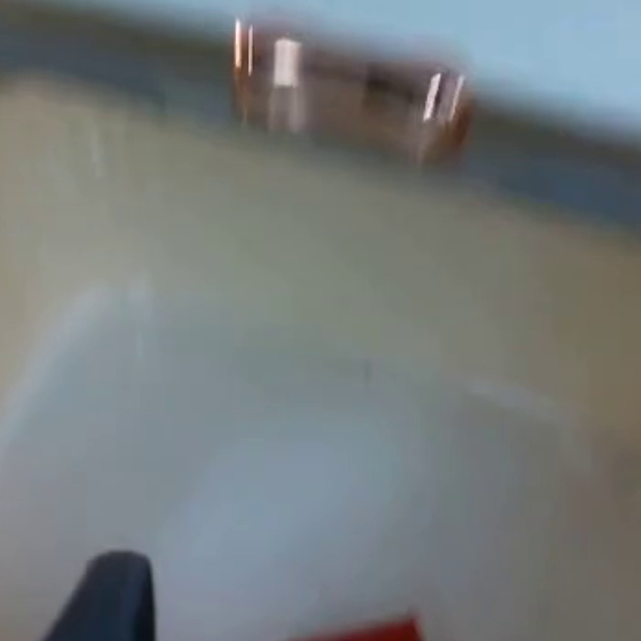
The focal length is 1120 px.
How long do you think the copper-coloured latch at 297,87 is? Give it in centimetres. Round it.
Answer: 5 cm.
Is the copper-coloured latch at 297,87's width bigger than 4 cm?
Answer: No.
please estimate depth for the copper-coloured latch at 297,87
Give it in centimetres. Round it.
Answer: 22 cm.
